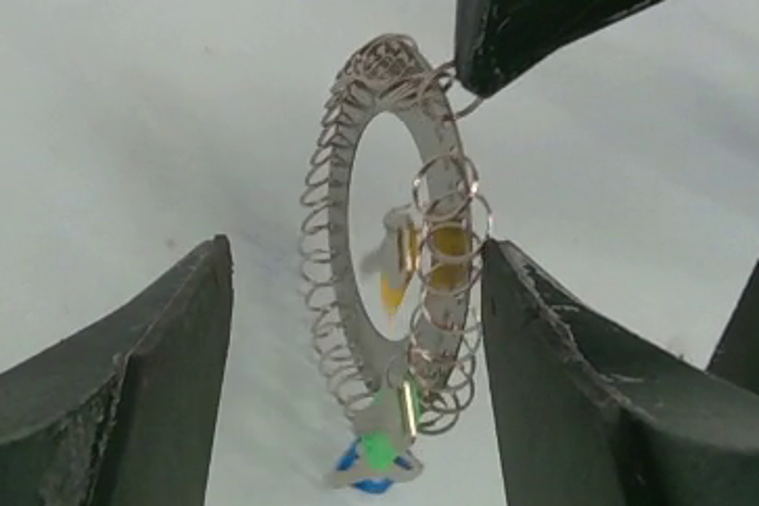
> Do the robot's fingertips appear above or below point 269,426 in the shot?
above
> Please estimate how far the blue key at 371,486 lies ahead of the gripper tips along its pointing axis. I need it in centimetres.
3.3
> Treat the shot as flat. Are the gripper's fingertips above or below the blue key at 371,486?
above
